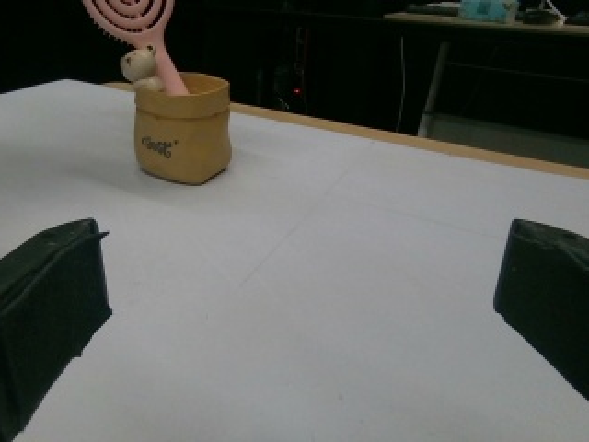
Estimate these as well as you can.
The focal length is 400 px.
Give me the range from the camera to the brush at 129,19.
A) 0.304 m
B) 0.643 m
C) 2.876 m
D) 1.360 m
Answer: A)
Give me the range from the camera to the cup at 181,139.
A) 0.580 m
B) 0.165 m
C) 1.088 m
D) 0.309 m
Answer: D)
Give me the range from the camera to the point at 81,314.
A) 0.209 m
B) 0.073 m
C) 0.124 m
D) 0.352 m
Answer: B)
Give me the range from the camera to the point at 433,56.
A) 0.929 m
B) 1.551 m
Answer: B)
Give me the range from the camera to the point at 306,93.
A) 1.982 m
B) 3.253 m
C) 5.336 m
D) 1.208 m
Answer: A)
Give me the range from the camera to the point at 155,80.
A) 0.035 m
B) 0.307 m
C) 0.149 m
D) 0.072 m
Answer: B)
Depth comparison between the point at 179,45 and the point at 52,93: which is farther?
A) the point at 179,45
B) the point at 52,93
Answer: A)
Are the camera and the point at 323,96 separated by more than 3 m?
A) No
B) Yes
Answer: A)
